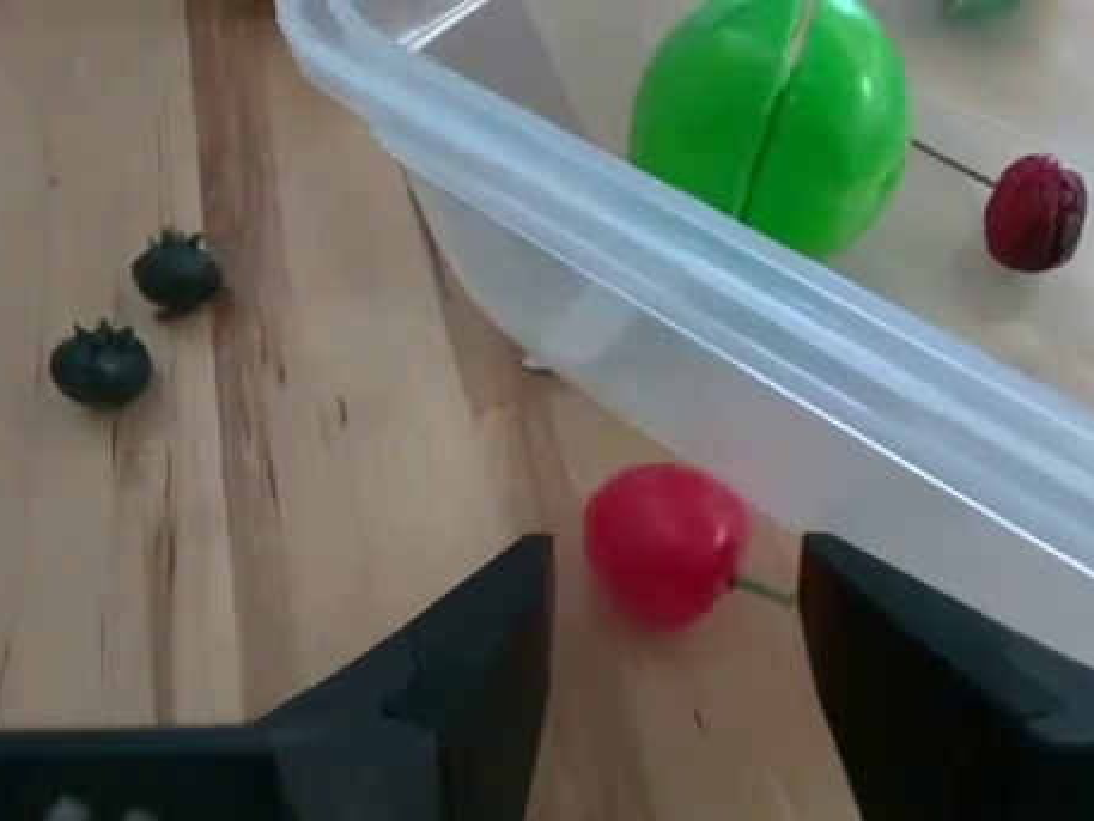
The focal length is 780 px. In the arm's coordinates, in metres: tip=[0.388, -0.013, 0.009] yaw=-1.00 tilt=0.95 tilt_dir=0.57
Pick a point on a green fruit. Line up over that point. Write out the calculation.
Green fruit: at (772, 116)
Going straight down, the gripper lands at: (675, 592)
Offset right in the picture ~ 0.017 m
Offset up in the picture ~ 0.070 m
Picture right, in the arm's axes = (cos(yaw), sin(yaw)) = (cos(-1.00), sin(-1.00)) = (0.540, -0.841)
Picture up, in the arm's axes = (-sin(yaw), cos(yaw)) = (0.841, 0.540)
Move = offset right * picture right + offset up * picture up = 0.017 * (0.540, -0.841) + 0.070 * (0.841, 0.540) = (0.068, 0.024) m
Target = tip + move = (0.388, -0.013) + (0.068, 0.024) = (0.456, 0.011) m
Distance to move = sqrt(0.068**2 + 0.024**2) = 0.072 m
Lined up before moving (within 0.02 m)? 0.072 >= 0.02, so no
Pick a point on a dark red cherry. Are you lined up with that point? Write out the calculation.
Dark red cherry: at (1035, 211)
Going straight down, the gripper lands at: (675, 592)
Offset right in the picture ~ 0.077 m
Offset up in the picture ~ 0.080 m
Picture right, in the arm's axes = (cos(yaw), sin(yaw)) = (cos(-1.00), sin(-1.00)) = (0.540, -0.841)
Picture up, in the arm's axes = (-sin(yaw), cos(yaw)) = (0.841, 0.540)
Move = offset right * picture right + offset up * picture up = 0.077 * (0.540, -0.841) + 0.080 * (0.841, 0.540) = (0.109, -0.022) m
Target = tip + move = (0.388, -0.013) + (0.109, -0.022) = (0.497, -0.035) m
Distance to move = sqrt(0.109**2 + (-0.022)**2) = 0.111 m
Lined up (within 0.02 m)? 0.111 >= 0.02, so no
